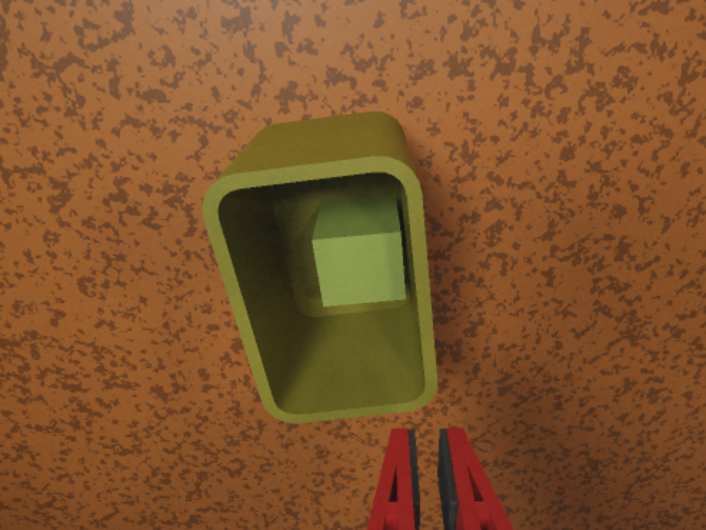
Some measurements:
**Question:** How much distance separates the camera from the block at pixel column 359, row 250?
**Answer:** In this image, the depth of the block at pixel column 359, row 250 is roughly 189 mm.

**Question:** Report the depth value at the surface at column 700, row 306.
**Answer:** The distance from the camera to the surface at column 700, row 306 comes out to 249 mm.

**Question:** What is the depth value of the bin at pixel column 282, row 279?
**Answer:** The depth of the bin at pixel column 282, row 279 is 228 mm.

**Question:** Which is nearer in depth, the surface at column 309, row 92 or the surface at column 459, row 275?
**Answer:** In the comparison between the surface at column 309, row 92 and the surface at column 459, row 275, the closer to the camera is the surface at column 309, row 92.

